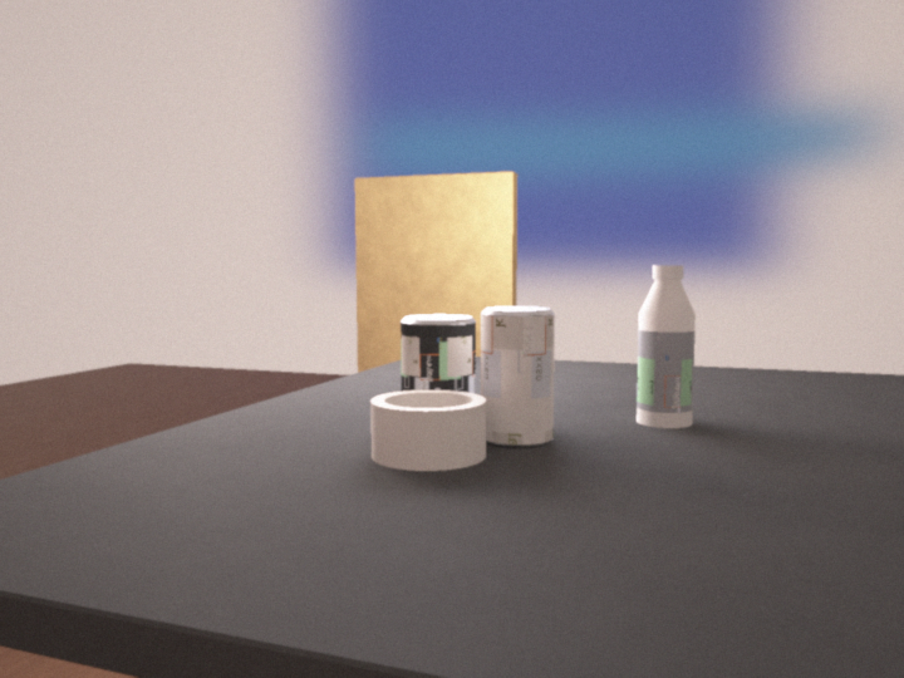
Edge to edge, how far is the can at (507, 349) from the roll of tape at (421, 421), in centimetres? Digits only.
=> 1.2
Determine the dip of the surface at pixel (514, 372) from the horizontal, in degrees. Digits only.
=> 90
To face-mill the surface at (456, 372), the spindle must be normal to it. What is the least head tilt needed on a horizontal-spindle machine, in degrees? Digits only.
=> 0
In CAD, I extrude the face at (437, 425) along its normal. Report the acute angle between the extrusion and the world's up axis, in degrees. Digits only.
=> 90
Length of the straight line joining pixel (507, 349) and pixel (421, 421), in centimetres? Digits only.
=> 11.0
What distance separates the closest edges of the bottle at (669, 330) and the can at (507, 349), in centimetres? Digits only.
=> 11.8
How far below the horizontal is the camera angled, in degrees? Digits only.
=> 6
